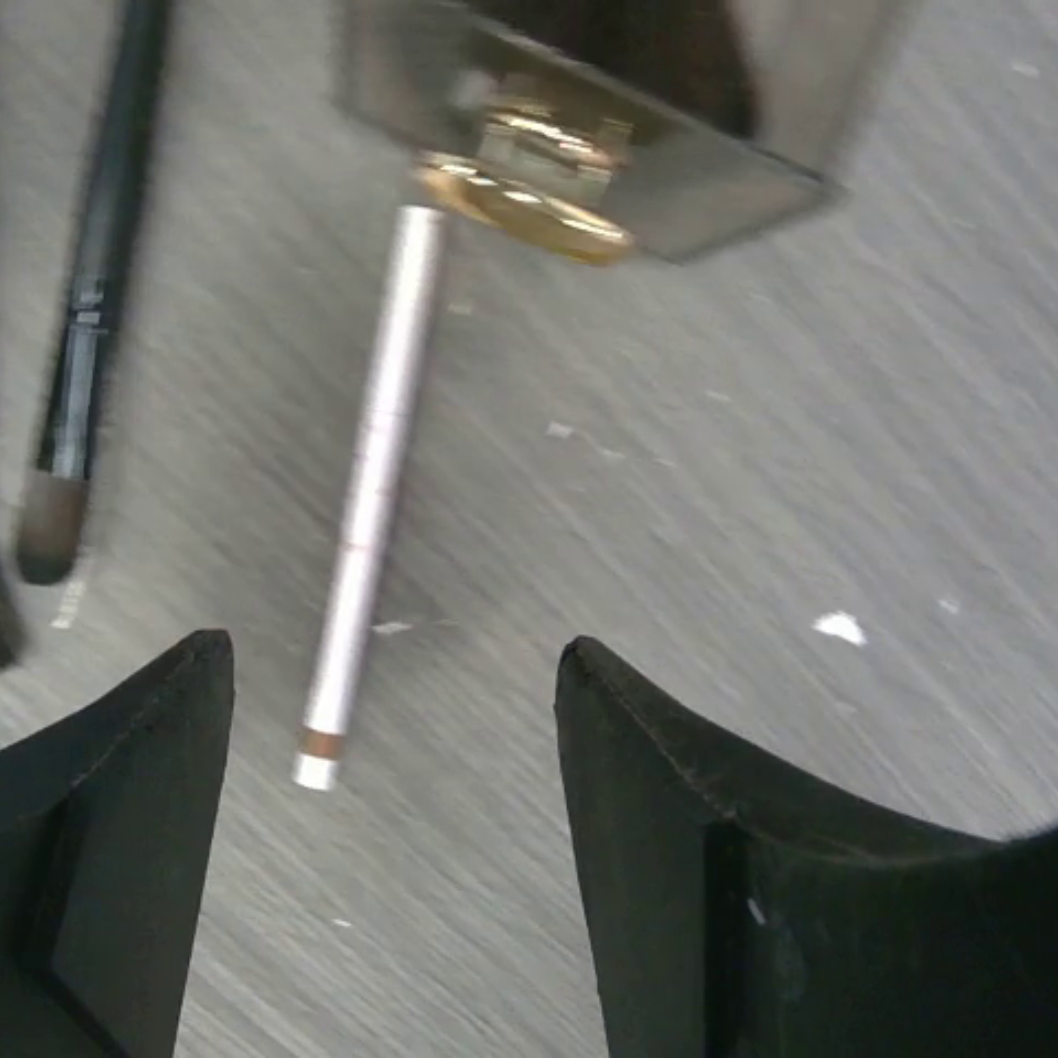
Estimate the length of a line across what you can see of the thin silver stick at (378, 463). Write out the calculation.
Real span ≈ 12.7 cm
Edges: (319, 787), (426, 209)
Span in the image = √((426 − 319)² + (787 − 209)²) = 588 px
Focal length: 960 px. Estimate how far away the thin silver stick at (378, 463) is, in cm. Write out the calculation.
Distance from the camera = focal length × real span ÷ span in the image = 960 × 12.7 ÷ 588 = 20.7 cm
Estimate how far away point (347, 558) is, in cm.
21.0
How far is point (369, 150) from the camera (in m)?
0.20
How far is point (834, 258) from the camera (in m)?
0.21
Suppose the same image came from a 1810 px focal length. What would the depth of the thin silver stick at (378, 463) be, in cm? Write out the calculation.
Distance from the camera = focal length × real span ÷ span in the image = 1810 × 12.7 ÷ 588 = 39.1 cm
